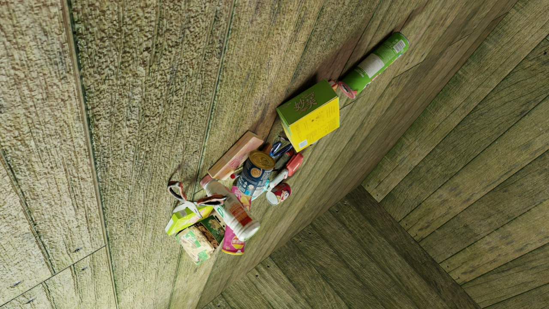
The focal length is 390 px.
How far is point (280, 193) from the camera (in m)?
1.607
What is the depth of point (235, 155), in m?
1.046
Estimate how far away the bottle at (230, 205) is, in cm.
103.8
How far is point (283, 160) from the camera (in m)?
1.378
